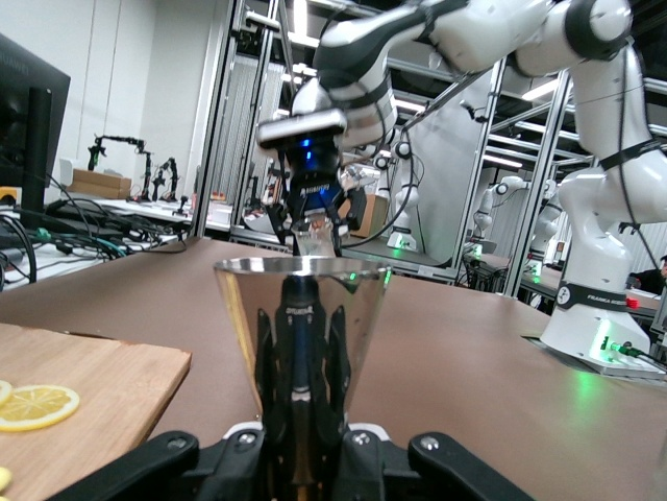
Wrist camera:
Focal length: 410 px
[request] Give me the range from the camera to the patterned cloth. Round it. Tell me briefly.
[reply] I don't see a patterned cloth.
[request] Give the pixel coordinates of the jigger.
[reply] 301,355
